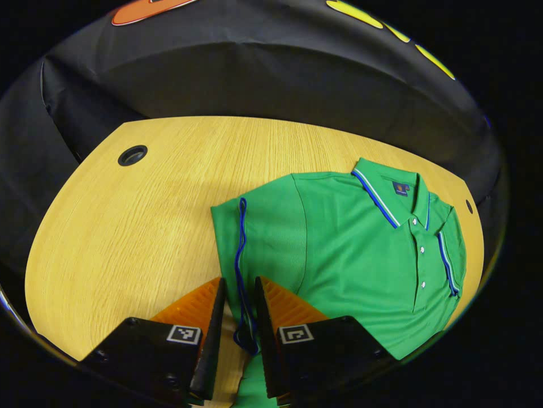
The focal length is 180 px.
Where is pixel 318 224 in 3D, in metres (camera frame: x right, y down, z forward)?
(0.048, 0.023, 0.178)

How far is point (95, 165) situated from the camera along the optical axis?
192 mm

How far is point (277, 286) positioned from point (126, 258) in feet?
0.468

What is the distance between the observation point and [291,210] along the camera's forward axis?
0.185m

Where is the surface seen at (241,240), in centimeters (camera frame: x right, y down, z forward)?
(-2.6, 3.7, 15.7)

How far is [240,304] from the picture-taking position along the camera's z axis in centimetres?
12.3

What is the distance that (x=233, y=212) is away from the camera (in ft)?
0.574

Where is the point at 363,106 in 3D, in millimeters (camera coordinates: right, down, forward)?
(184, -205, 262)

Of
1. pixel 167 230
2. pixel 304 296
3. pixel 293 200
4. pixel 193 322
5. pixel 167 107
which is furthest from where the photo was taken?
pixel 167 107

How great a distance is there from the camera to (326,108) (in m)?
0.284

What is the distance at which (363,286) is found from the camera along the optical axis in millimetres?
139

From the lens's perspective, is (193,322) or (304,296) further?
(304,296)

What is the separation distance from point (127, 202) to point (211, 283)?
0.488 feet

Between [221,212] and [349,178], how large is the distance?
0.559ft

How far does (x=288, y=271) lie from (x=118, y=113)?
1.622 ft

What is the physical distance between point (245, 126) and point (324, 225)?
232 mm

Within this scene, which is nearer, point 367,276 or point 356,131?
point 367,276

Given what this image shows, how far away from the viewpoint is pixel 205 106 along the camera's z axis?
0.287m

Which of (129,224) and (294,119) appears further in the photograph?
(294,119)

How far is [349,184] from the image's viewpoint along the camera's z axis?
0.222 metres

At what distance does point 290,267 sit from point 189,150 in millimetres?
219

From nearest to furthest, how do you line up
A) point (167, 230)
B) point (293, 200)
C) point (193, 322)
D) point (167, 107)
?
1. point (193, 322)
2. point (167, 230)
3. point (293, 200)
4. point (167, 107)

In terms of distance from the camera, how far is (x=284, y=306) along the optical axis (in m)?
0.094
